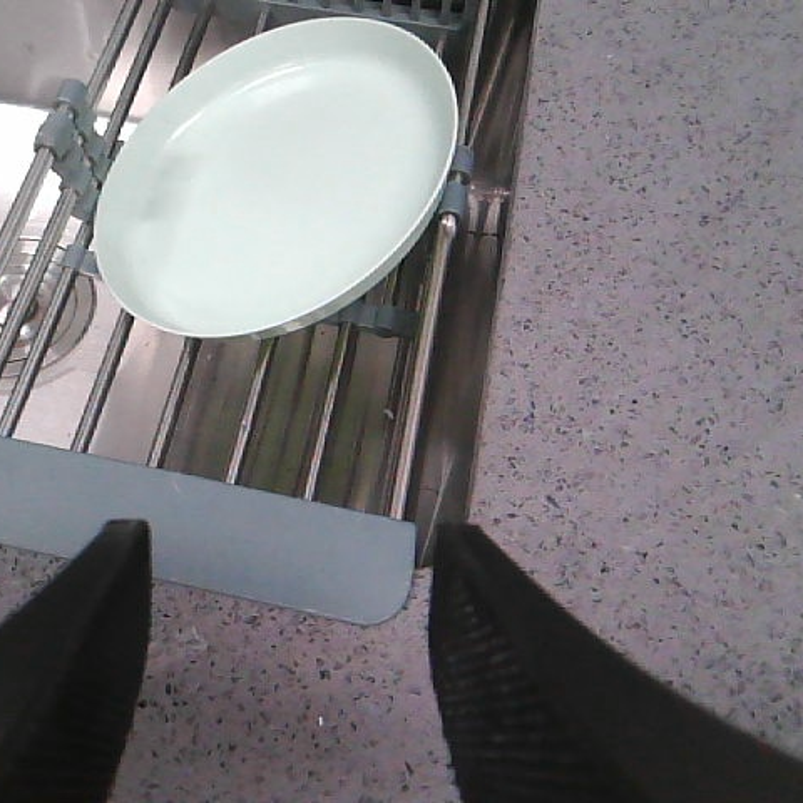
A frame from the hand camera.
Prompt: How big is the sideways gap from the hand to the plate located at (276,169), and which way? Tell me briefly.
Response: Probably 0.009 m to the left.

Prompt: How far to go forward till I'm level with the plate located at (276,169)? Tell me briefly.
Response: The plate located at (276,169): 0.325 m.

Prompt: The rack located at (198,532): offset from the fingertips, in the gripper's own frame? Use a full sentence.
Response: Move 0.033 m to the left, 0.077 m down and 0.135 m forward.

